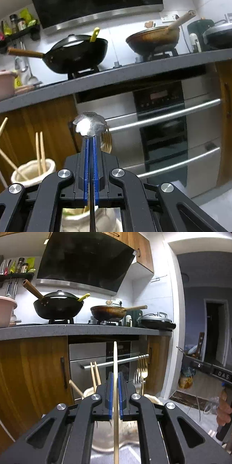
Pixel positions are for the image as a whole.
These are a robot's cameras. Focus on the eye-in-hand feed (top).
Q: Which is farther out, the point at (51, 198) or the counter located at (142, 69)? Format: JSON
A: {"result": "counter located at (142, 69)"}
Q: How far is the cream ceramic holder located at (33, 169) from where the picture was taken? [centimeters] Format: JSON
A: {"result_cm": 25.7}
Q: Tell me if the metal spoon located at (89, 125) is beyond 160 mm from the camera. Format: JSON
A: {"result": false}
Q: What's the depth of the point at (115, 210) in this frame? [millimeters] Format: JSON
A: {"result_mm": 299}
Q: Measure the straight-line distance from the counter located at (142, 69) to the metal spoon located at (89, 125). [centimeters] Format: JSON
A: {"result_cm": 41.6}
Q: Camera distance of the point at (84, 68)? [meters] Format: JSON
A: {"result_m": 0.745}
